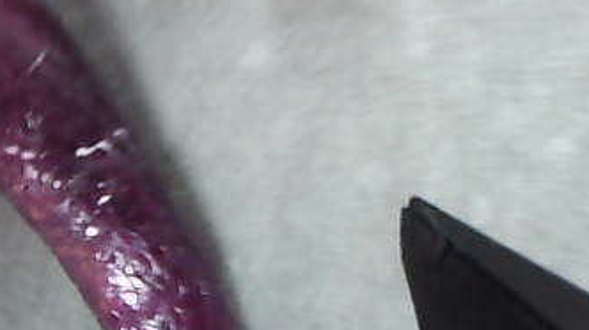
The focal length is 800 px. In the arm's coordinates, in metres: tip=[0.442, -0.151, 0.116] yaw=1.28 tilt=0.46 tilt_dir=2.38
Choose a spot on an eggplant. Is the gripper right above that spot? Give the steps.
Eggplant: at (78, 197)
Where the gripper would land: (130, 190)
Offset right in the picture ≈ -0.012 m
Offset up in the picture ≈ -0.002 m
Picture right, in the arm's axes = (cos(yaw), sin(yaw)) = (cos(1.28), sin(1.28)) = (0.287, 0.958)
Picture up, in the arm's axes = (-sin(yaw), cos(yaw)) = (-0.958, 0.287)
Move = offset right * picture right + offset up * picture up = -0.012 * (0.287, 0.958) + (-0.002) * (-0.958, 0.287) = (-0.002, -0.012) m
Target = tip + move = (0.442, -0.151) + (-0.002, -0.012) = (0.440, -0.163) m
Length of the move = sqrt((-0.002)^2 + (-0.012)^2) = 0.012 m
Lined up (within 0.02 m)? 0.012 < 0.02, so yes
